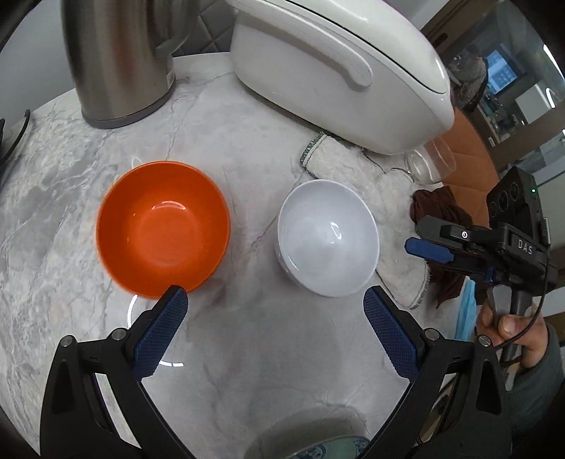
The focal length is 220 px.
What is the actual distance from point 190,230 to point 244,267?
63 millimetres

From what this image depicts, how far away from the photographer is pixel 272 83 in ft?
0.70

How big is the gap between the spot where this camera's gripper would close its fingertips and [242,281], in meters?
0.08

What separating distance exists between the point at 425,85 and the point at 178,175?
0.794 feet

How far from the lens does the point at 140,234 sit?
0.17 meters

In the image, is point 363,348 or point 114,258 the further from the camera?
point 363,348

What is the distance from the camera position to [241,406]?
16.6 centimetres

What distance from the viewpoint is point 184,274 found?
0.17 metres

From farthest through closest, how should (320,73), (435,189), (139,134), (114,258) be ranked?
(435,189)
(139,134)
(320,73)
(114,258)

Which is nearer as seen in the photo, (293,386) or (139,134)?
(293,386)

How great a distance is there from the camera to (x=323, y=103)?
0.692ft

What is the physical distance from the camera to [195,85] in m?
0.26

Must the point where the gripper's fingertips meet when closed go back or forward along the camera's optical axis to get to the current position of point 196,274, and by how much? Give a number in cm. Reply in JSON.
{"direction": "forward", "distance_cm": 3.8}

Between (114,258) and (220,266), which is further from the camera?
(220,266)

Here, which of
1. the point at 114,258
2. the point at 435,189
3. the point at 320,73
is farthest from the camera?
the point at 435,189

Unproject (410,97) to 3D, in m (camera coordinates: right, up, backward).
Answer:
(0.130, 0.126, -0.155)

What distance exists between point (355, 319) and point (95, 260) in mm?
293

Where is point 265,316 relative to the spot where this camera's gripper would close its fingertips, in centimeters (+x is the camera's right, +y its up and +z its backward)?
(-1.0, -5.3, -7.2)

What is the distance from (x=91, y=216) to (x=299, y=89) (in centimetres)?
26.4

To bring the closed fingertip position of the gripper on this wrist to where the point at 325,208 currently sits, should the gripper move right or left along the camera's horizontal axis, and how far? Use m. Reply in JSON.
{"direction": "right", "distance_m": 0.052}

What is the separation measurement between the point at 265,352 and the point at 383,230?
19.0 centimetres

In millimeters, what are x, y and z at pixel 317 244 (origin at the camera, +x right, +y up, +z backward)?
(46, -19, -240)

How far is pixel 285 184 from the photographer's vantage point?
25.2 centimetres

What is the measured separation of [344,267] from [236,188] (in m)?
0.14

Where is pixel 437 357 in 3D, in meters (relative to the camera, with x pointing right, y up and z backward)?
(0.055, -0.044, -0.049)

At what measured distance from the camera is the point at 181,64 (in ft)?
0.86

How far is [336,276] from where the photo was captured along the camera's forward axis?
0.22 metres
